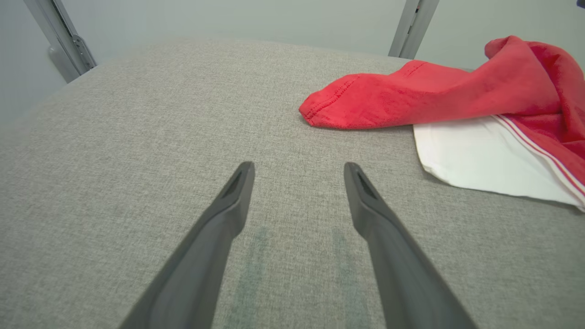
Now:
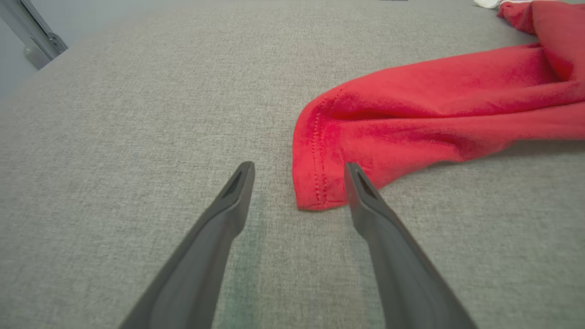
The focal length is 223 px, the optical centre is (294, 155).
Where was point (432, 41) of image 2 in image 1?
hidden
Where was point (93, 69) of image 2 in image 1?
[134, 92]
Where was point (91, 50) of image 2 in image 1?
[130, 71]
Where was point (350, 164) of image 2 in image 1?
on the gripper
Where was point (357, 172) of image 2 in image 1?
on the gripper
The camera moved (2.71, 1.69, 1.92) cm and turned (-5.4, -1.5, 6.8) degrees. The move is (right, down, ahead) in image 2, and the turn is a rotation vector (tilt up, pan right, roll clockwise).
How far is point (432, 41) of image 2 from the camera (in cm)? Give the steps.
Same point in image 1: hidden, so can't triangulate
Depth by eye: about 20.9 cm
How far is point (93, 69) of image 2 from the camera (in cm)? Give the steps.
Same point in image 1: (134, 92)
Lens distortion: too large to triangulate
Depth by eye: about 21.2 cm
